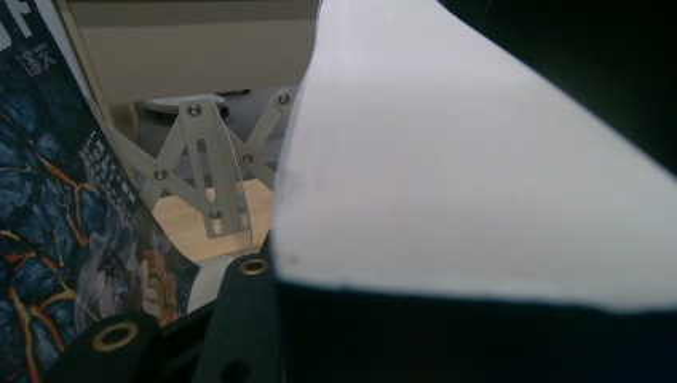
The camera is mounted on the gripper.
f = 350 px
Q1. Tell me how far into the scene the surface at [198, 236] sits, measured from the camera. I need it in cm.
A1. About 35.0 centimetres.

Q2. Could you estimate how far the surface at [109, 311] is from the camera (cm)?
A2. About 18.4 centimetres.

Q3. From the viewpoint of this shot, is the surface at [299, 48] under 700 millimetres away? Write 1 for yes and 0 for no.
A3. 0

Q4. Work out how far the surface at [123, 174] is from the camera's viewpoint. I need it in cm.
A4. About 23.9 centimetres.

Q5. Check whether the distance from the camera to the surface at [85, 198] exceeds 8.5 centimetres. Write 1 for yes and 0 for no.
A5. 1

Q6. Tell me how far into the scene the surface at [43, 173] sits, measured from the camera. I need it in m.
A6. About 0.159 metres.

